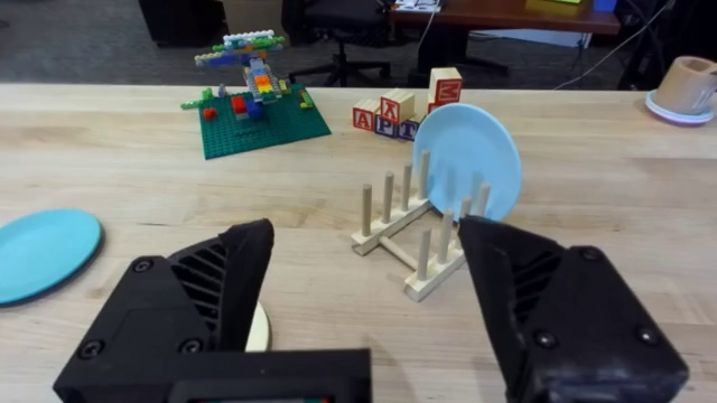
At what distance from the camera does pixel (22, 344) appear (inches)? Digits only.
12.3

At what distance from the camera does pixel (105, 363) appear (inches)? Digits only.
4.1

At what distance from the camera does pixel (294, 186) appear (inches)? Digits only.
17.9

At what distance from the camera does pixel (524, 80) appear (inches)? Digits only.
101.6

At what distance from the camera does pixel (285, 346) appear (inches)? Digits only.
12.1

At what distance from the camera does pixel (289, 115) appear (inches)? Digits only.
22.4

